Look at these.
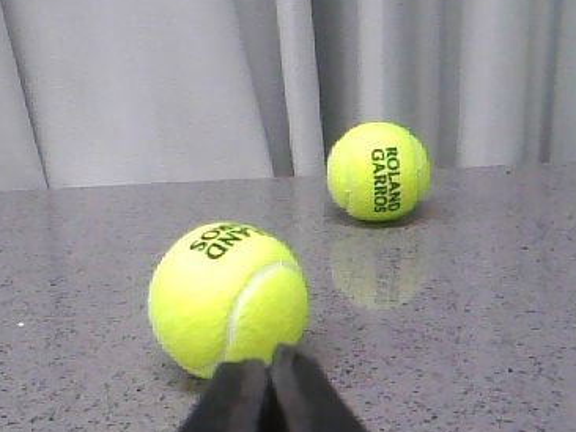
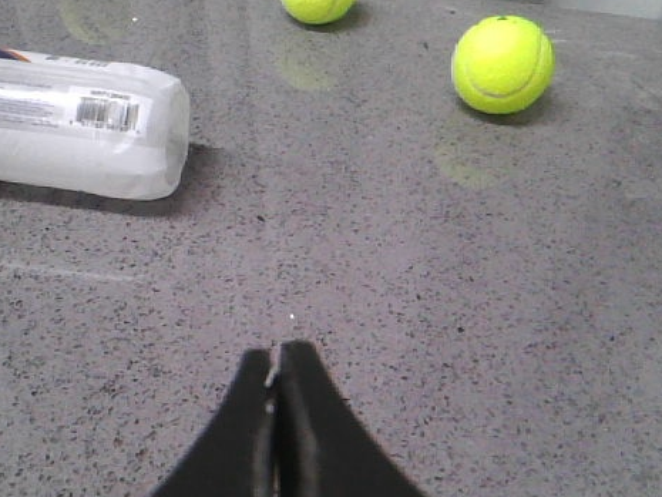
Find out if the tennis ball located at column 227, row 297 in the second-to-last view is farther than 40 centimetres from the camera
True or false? false
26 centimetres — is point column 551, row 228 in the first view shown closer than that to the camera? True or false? false
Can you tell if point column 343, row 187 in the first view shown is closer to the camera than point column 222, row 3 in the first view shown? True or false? true
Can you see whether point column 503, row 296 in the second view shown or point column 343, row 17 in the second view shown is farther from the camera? It's point column 343, row 17 in the second view shown.
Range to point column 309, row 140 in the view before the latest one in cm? About 65.3 centimetres.
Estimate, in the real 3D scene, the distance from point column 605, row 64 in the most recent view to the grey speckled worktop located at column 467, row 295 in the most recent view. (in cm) Close to 31.1 centimetres.
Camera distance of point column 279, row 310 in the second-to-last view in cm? Roughly 31.0 centimetres from the viewpoint.
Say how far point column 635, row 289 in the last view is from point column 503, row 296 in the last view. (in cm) Somewhere around 7.2 centimetres.
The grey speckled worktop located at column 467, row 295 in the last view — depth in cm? Estimated at 36.9 centimetres.
